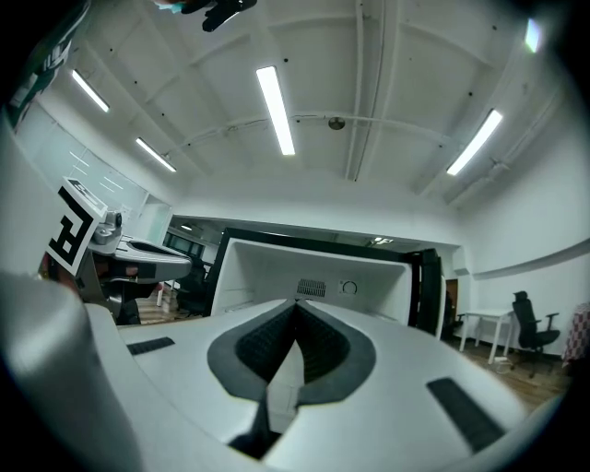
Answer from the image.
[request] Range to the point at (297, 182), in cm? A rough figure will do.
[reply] ~305cm
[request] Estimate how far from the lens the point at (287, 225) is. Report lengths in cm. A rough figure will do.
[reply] ~286cm
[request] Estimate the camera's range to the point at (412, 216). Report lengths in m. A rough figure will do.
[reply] ~2.43m
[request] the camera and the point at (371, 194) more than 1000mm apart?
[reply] Yep
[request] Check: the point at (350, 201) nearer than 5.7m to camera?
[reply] Yep
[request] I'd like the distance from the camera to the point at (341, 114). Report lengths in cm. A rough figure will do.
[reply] ~172cm
